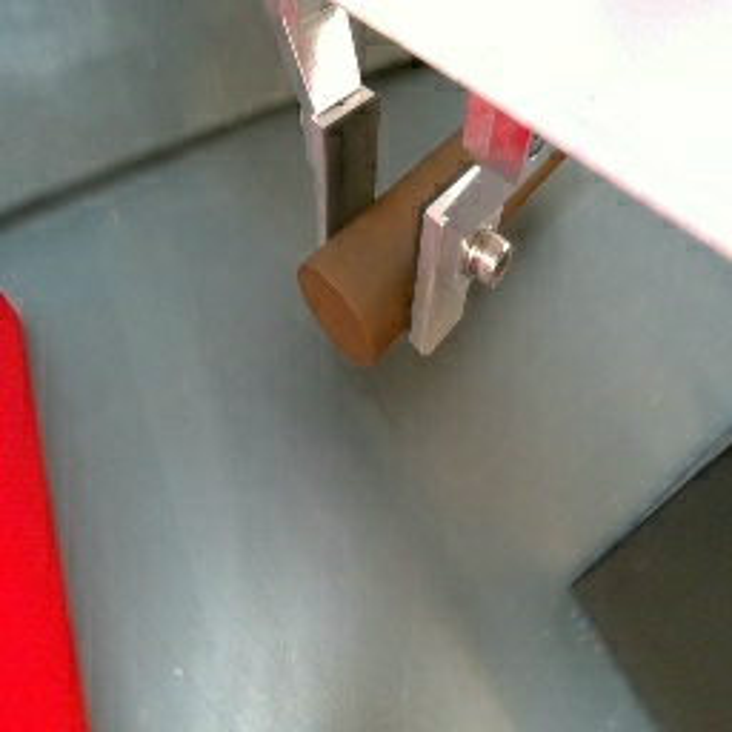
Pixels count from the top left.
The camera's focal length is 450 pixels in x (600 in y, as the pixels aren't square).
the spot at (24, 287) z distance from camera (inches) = 7.3
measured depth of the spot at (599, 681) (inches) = 4.9
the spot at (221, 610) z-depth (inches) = 5.2
